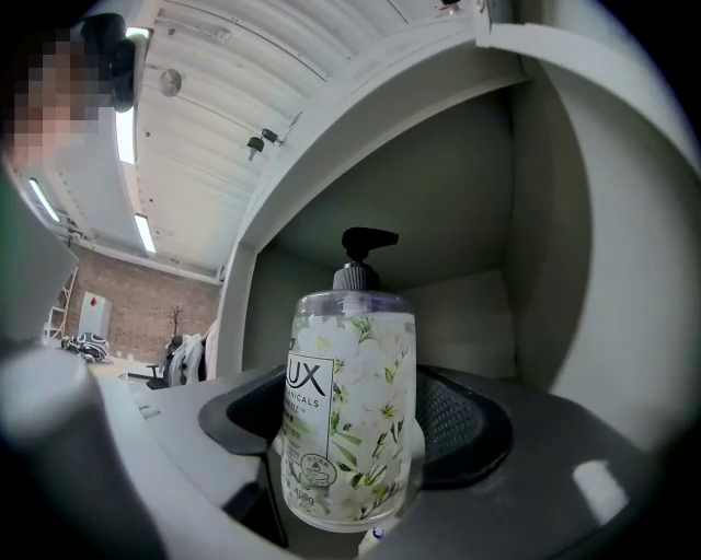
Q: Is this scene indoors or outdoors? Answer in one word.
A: Indoors
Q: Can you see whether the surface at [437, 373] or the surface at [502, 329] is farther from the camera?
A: the surface at [502, 329]
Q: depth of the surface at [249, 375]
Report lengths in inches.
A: approximately 2.6 inches
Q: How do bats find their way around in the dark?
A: Most bats use echolocation, making calls and listening for the echoes.
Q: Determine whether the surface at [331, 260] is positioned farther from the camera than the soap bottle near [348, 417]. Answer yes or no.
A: yes
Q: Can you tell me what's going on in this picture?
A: A fisheye view shows a floral Lux pump bottle close to the camera, in front of a pale, box-like compartment, with a room with a white ceiling and strip lights behind.
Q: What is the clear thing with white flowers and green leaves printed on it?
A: a pump soap bottle
